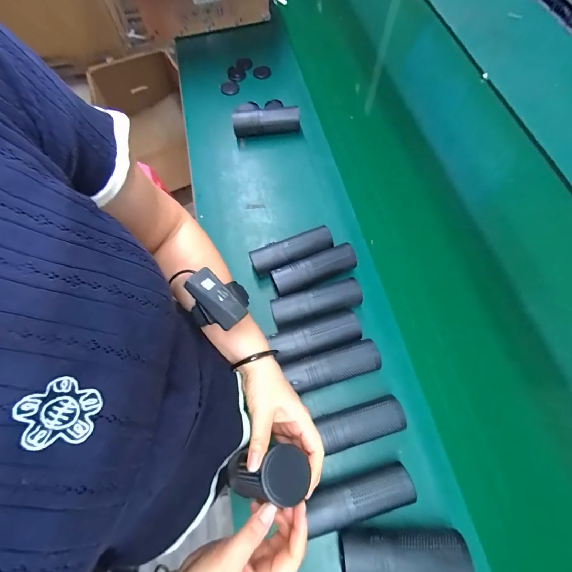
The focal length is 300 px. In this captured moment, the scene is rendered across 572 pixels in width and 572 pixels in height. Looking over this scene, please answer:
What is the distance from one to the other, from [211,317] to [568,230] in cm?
83.6

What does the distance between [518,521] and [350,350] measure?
1.398 ft

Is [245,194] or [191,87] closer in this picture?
[245,194]

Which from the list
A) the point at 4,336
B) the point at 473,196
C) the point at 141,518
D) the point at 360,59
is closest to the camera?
the point at 4,336

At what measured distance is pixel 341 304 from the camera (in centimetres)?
53.3

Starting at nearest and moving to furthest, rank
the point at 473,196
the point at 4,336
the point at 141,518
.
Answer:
the point at 4,336
the point at 141,518
the point at 473,196

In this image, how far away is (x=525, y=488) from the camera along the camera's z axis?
0.53 metres

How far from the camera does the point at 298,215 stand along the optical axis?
0.66m

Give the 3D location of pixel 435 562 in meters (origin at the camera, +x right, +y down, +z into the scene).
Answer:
(0.192, 0.356, 0.382)

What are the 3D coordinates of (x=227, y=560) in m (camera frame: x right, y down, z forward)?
(-0.051, 0.240, 0.260)

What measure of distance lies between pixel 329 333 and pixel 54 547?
15.97 inches

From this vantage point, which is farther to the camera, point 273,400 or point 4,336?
point 273,400

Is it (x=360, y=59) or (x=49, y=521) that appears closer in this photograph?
(x=49, y=521)

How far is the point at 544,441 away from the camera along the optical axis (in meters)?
0.54

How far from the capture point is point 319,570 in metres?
0.42

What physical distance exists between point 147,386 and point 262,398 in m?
0.16

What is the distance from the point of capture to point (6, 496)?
138 millimetres

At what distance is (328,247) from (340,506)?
41.5 centimetres

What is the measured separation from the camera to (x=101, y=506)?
0.546 ft

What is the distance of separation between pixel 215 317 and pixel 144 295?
12.4 centimetres

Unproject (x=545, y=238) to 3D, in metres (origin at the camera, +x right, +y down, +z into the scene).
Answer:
(0.613, -0.112, 0.701)

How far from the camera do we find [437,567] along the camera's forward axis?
0.38 m

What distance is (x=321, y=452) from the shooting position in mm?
316
